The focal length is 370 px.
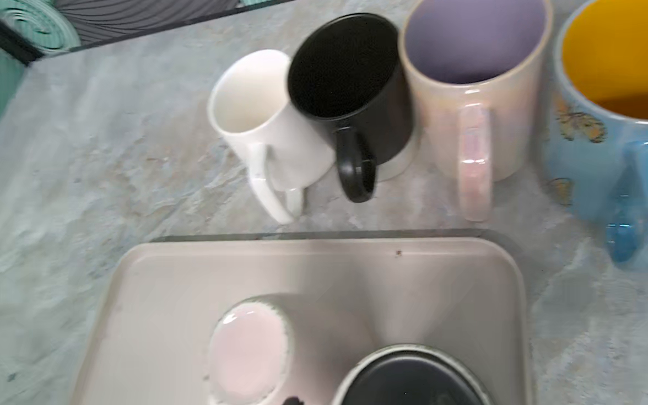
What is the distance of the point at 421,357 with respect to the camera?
0.544 ft

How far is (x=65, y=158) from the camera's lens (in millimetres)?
544

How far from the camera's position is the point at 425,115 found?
0.783 ft

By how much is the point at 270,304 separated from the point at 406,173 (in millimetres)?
173

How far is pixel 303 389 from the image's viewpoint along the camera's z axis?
0.194 metres

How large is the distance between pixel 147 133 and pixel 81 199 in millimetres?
109

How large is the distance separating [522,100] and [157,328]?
1.144 ft

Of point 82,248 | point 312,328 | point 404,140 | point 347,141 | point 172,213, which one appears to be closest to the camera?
point 312,328

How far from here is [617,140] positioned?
0.162 meters

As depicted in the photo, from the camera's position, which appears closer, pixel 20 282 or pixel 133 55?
pixel 20 282

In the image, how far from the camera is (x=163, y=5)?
1.935 feet

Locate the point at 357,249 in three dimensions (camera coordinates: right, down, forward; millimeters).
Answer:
(30, 36, 305)

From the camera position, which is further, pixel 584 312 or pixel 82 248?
pixel 82 248

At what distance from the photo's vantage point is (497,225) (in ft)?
0.884

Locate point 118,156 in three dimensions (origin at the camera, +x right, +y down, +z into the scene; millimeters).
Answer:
(-254, -53, 500)

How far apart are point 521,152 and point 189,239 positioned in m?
0.316

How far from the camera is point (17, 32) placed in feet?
2.337

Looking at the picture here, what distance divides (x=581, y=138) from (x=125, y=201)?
45.4cm

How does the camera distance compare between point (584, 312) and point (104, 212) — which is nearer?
point (584, 312)

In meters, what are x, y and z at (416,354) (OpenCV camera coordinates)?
(0.043, 0.065, 0.167)

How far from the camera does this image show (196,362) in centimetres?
32.8

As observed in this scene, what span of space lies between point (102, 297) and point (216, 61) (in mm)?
291

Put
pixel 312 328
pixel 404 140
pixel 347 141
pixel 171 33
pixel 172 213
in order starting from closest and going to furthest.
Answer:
pixel 312 328, pixel 347 141, pixel 404 140, pixel 172 213, pixel 171 33
